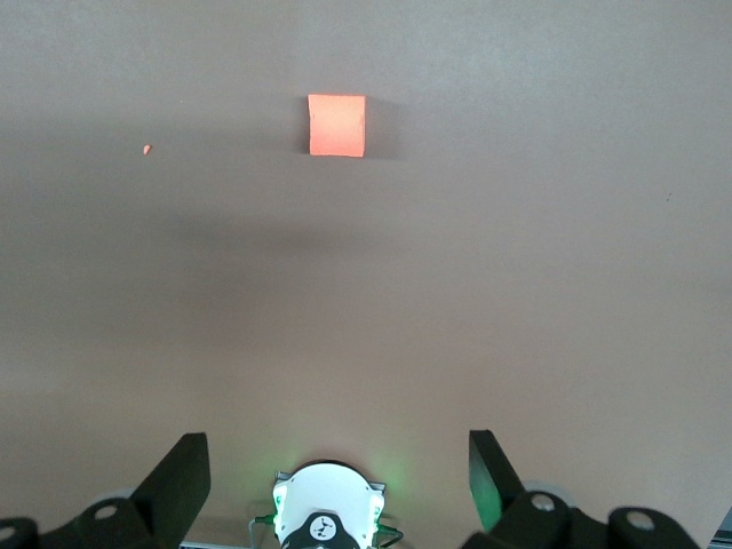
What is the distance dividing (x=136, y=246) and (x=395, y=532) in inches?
25.38

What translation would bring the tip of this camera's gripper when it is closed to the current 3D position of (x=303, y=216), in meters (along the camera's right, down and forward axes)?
(-0.074, -0.137, 0.412)

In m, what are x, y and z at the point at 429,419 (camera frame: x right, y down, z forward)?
(0.095, 0.224, 0.693)

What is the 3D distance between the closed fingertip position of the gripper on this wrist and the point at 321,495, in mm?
596

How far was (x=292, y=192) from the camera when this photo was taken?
564 millimetres

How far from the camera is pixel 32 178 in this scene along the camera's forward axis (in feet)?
1.872

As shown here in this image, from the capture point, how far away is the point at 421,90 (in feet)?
1.674

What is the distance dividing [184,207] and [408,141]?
302 millimetres

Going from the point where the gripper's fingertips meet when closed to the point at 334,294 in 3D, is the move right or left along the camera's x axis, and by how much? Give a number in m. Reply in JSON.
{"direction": "left", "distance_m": 0.037}

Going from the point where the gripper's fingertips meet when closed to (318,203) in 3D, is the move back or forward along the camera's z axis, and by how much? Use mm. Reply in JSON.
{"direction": "forward", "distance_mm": 404}

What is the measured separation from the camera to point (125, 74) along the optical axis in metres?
0.517

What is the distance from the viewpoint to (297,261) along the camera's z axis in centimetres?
60.0

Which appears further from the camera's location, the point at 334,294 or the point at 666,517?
the point at 334,294

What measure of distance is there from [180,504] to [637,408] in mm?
725

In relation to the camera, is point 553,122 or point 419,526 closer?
point 553,122

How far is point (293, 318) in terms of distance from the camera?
634 millimetres

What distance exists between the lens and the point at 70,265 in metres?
0.618

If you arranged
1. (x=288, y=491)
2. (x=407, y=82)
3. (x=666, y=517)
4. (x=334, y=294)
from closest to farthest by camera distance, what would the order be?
(x=666, y=517) < (x=407, y=82) < (x=334, y=294) < (x=288, y=491)

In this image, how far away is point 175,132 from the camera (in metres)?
0.540

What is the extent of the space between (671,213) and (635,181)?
0.067 metres

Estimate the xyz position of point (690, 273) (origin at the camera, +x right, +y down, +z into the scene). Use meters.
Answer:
(0.426, -0.003, 0.581)

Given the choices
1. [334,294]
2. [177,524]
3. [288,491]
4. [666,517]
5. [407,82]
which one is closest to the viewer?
[666,517]

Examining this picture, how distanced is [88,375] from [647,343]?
84.4cm

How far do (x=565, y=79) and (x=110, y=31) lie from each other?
521 mm

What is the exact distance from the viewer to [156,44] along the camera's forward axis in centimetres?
50.3

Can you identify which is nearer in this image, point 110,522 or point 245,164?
point 110,522

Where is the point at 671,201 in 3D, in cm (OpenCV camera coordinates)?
(37.7, -9.3, 54.5)
